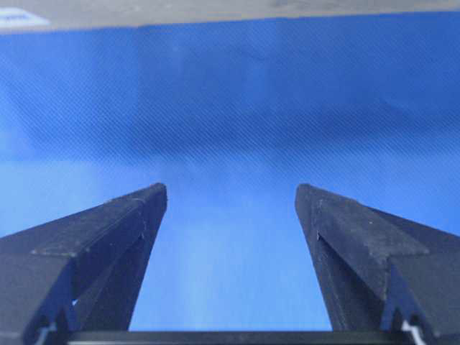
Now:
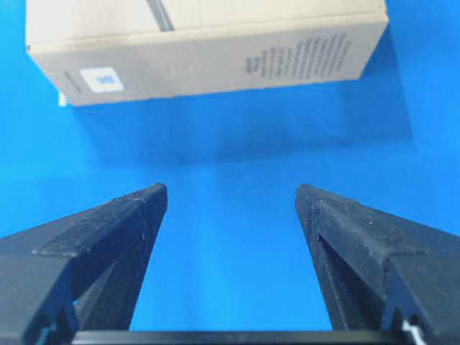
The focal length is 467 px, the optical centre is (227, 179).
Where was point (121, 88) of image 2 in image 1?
[45, 23]
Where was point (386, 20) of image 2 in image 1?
out of view
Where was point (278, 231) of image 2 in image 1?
[291, 247]
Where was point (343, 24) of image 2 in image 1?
out of view
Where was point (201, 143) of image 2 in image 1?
[182, 110]
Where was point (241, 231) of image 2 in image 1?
[239, 244]
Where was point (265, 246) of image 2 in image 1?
[271, 265]
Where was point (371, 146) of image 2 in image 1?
[439, 125]
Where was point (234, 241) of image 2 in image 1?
[229, 257]
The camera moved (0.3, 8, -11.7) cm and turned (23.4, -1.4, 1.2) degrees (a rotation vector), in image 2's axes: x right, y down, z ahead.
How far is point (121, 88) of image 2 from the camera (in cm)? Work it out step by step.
Match in image 1: (45, 23)
Lens distortion: small
Corrected for the turn = (45, 23) rotated by (-23.4, 1.4, -1.2) degrees = (65, 223)
Disparity in y = 223 − 88 = 135 px
Pixels from centre = 223 − 179 = 44 px
Depth = (focal length × move down − pixels from centre × move ahead) / disparity = (467 × 8 − 44 × (-11.7)) / 135 = (3736 − (-514.8)) / 135 = 4250.8 / 135 = 31.5 cm
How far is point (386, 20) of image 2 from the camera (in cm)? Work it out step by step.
Match in image 1: out of view, so can't triangulate
Depth by eye ≈ 26.7 cm
